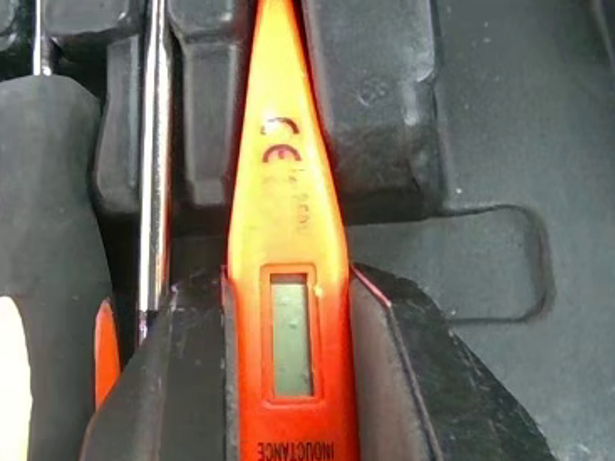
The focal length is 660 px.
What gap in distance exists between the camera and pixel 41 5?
111mm

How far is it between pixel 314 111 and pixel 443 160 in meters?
0.026

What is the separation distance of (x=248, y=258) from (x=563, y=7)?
0.073 metres

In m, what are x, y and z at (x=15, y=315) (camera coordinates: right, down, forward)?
(-0.045, 0.013, 0.097)

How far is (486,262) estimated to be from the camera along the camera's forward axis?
4.46 inches

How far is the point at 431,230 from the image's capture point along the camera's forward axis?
11.5 centimetres

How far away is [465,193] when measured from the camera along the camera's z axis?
116mm

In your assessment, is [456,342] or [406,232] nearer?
[456,342]

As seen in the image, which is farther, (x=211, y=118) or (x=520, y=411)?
(x=211, y=118)

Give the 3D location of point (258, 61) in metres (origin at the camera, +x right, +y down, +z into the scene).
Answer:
(-0.008, -0.027, 0.108)

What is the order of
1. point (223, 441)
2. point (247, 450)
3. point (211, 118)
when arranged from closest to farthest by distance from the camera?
1. point (223, 441)
2. point (247, 450)
3. point (211, 118)

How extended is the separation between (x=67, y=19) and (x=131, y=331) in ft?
0.177

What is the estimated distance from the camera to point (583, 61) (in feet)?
0.391

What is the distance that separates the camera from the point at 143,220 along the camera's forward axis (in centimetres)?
10.7

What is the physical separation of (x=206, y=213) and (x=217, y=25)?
0.031 meters

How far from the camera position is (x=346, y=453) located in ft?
0.282

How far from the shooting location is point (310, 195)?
0.322 feet

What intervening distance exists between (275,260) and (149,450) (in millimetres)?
39

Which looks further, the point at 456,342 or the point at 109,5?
the point at 109,5

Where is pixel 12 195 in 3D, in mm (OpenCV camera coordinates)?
(-47, -6, 103)

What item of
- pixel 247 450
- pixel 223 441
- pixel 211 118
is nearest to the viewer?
pixel 223 441

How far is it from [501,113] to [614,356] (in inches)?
1.72

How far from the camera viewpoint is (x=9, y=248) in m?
0.100
